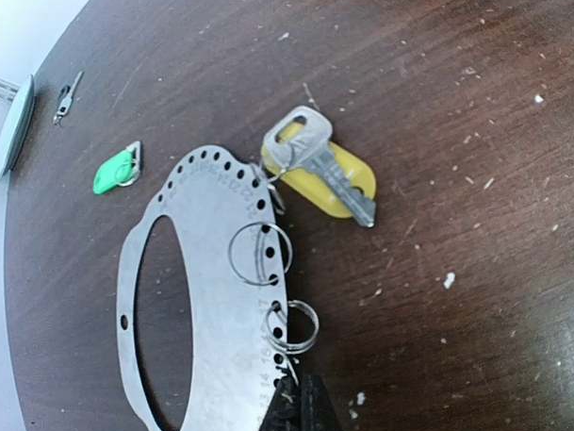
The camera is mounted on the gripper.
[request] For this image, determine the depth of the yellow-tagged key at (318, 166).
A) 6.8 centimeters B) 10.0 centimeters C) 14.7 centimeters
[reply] B)
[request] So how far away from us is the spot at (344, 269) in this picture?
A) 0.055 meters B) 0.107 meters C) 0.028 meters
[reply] B)
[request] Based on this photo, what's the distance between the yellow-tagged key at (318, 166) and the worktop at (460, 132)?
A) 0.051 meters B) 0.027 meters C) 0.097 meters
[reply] A)
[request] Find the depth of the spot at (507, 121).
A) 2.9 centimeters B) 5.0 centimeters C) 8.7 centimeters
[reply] C)
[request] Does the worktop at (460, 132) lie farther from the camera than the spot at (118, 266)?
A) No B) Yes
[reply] A)
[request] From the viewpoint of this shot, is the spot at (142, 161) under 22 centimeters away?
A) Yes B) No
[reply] A)
